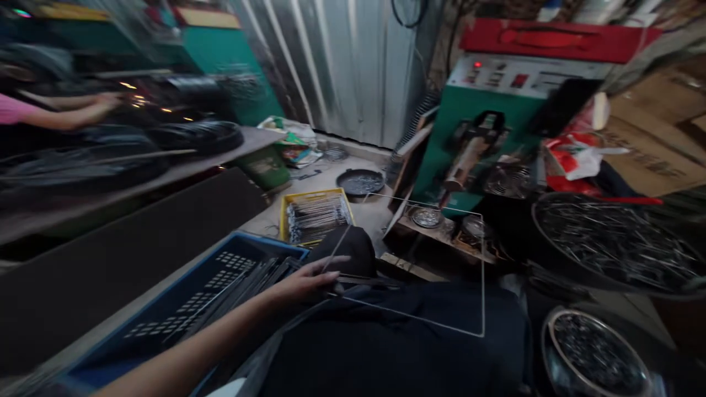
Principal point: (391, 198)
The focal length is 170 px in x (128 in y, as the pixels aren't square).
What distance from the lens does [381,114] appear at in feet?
4.34

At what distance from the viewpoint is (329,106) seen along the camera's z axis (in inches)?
57.31

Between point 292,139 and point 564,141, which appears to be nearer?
point 564,141

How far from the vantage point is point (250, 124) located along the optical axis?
4.084 ft

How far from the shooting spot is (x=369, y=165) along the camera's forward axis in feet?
4.94

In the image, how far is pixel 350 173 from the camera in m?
1.54

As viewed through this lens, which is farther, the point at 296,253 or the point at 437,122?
the point at 296,253

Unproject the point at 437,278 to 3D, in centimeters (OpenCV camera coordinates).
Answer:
(22.3, 51.4, 83.3)

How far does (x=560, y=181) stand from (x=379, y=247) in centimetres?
98.1

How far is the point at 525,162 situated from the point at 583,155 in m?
0.18

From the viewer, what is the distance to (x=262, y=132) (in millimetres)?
1205

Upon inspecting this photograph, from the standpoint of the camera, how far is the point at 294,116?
1644 millimetres

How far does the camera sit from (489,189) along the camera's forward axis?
66.2 cm

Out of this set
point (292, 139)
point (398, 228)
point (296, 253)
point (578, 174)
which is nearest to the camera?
point (578, 174)

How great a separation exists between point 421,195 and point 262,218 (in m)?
1.09

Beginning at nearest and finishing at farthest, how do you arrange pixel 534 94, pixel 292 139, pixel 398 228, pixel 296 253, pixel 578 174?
pixel 534 94, pixel 578 174, pixel 296 253, pixel 398 228, pixel 292 139

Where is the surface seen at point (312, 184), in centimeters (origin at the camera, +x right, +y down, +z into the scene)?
(-64.2, -14.0, 139.5)

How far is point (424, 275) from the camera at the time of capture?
86.3cm

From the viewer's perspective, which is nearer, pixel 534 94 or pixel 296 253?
pixel 534 94

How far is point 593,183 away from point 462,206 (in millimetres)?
560

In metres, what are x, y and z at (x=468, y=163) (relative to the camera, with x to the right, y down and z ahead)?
(0.184, -0.110, 0.412)

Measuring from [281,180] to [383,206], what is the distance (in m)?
0.81

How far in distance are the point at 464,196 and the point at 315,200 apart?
34.84 inches
